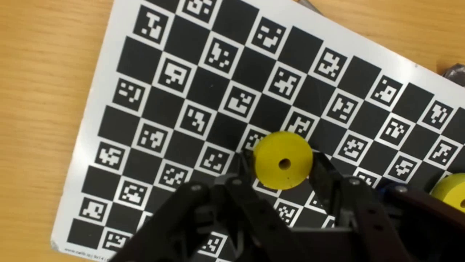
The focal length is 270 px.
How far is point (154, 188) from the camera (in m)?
0.17
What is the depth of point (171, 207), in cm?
10.5
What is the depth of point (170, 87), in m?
0.15
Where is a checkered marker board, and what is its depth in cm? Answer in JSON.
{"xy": [223, 72], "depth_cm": 15.1}
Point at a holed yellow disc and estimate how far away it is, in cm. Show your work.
Location: (283, 155)
Edges: (254, 160), (312, 160)
Size in pixels = 312 − 254 = 58 px
True size ≈ 3.5 cm
Depth = focal length × true size ÷ size in pixels = 270 × 3.5 ÷ 58 = 16.3 cm
